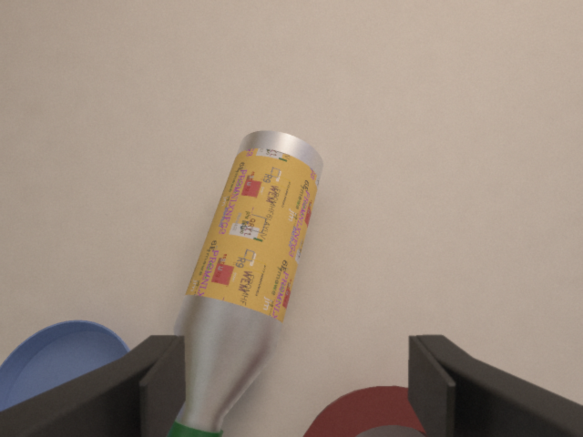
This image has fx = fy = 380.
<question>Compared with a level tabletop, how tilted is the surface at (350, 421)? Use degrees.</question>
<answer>0 degrees.</answer>
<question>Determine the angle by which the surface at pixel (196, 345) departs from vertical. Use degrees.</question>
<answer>61 degrees.</answer>
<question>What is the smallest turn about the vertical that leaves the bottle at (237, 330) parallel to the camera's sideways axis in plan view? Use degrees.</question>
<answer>75 degrees.</answer>
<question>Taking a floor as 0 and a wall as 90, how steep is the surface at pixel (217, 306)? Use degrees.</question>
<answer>1 degree.</answer>
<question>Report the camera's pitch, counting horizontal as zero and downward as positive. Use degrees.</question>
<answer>65 degrees.</answer>
